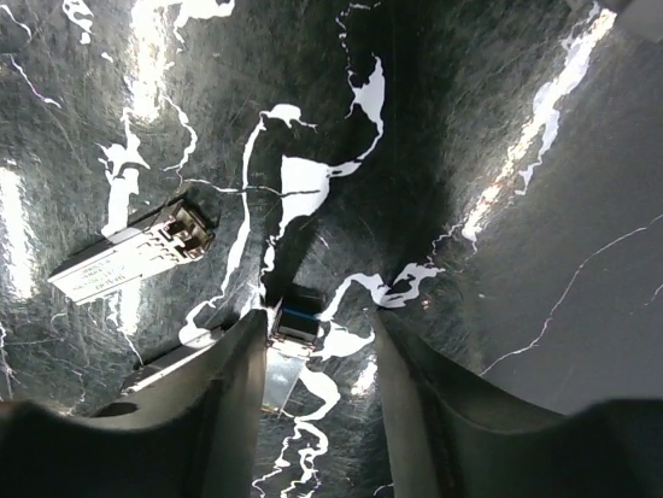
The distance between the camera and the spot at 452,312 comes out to 0.15 m.
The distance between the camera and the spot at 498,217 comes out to 0.12 m.
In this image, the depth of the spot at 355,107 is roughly 0.11 m.
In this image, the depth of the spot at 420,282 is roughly 0.14 m.
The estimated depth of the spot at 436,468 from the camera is 0.07 m.
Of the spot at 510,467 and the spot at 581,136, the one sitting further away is the spot at 581,136.
